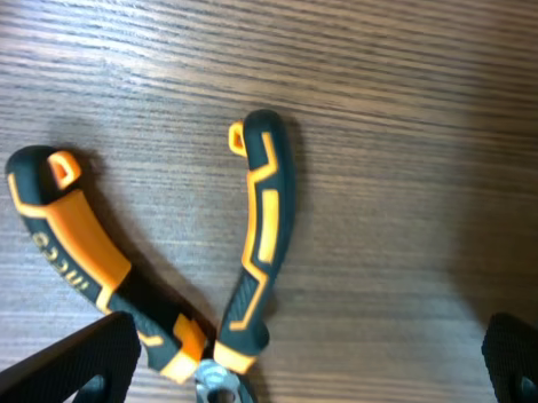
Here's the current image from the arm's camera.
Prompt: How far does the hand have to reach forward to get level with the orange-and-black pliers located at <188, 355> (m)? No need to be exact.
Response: 0.03 m

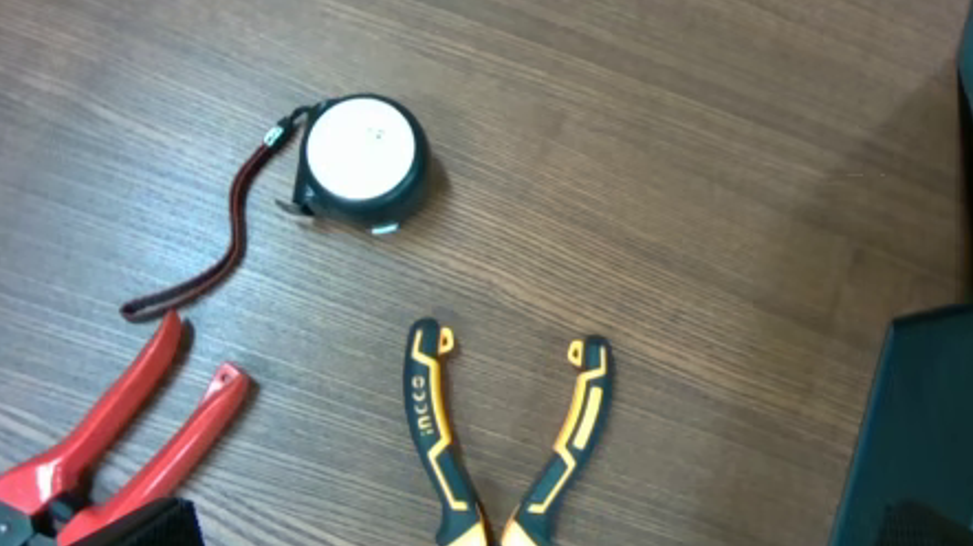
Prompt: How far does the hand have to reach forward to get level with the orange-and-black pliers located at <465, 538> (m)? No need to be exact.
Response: 0.14 m

